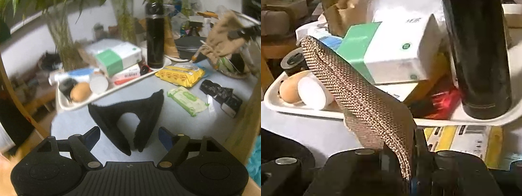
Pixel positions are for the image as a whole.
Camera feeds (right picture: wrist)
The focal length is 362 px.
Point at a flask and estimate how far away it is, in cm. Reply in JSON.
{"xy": [474, 25], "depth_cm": 37.7}
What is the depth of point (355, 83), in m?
0.125
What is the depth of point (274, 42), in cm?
103.6
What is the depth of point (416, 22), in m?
0.490
